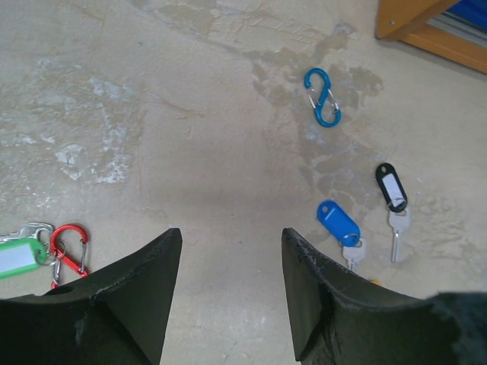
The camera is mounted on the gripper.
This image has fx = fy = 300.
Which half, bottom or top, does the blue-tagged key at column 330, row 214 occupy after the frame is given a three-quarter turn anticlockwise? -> bottom
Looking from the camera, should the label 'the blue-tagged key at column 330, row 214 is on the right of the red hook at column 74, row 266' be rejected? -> no
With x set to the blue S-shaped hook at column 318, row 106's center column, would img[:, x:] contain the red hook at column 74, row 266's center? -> no
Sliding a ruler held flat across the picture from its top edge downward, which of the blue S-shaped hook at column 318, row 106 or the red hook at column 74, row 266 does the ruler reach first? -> the blue S-shaped hook
